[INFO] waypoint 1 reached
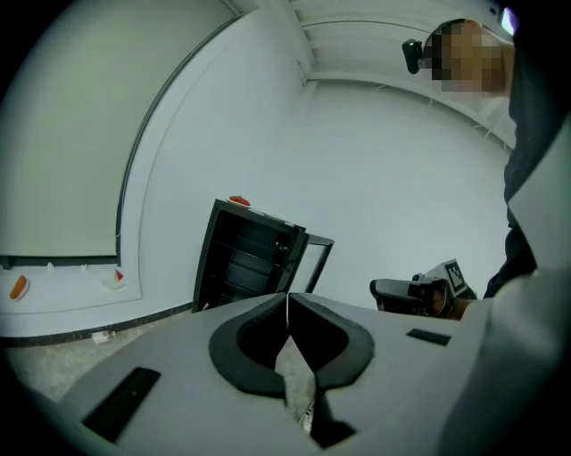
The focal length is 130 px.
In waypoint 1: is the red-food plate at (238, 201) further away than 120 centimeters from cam No
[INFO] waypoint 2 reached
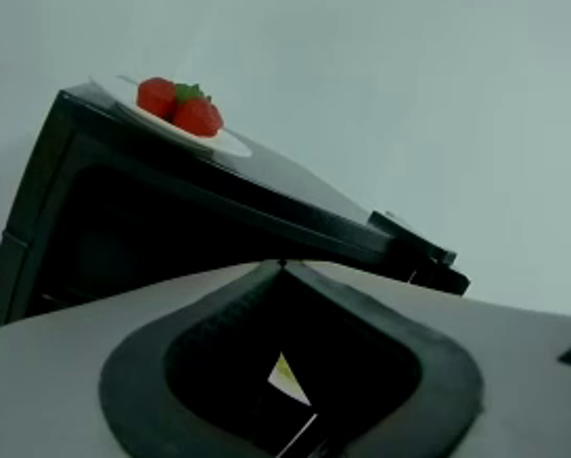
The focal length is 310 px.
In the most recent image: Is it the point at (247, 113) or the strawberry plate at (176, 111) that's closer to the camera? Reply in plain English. I'd say the strawberry plate at (176, 111).
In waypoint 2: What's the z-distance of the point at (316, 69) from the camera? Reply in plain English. 83.5 centimeters from the camera.
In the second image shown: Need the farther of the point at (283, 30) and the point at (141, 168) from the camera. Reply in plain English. The point at (283, 30) is the more distant one.
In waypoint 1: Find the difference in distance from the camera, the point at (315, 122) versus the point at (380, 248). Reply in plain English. Around 27.7 centimeters deeper.
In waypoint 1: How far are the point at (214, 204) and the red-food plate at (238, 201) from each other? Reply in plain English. That's roughly 10.0 centimeters.
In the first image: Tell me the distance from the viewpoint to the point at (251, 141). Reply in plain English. It's roughly 99.1 centimeters from the lens.
